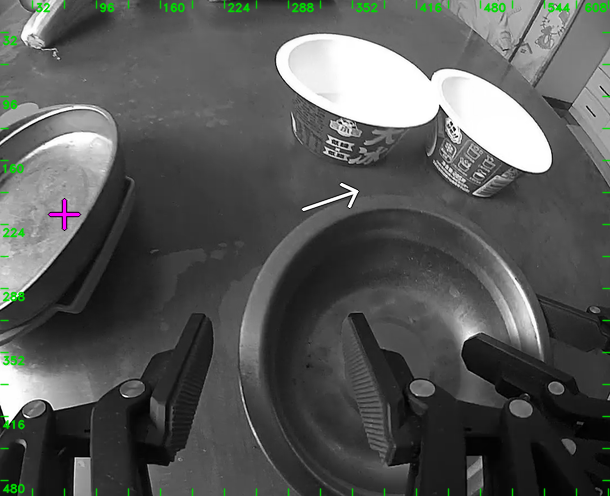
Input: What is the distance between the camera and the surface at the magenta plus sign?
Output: About 5.5 in from the camera.
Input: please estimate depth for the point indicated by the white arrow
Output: Somewhere near 8.5 in.
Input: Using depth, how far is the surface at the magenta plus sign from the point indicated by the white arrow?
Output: Looks like 6.7 in.
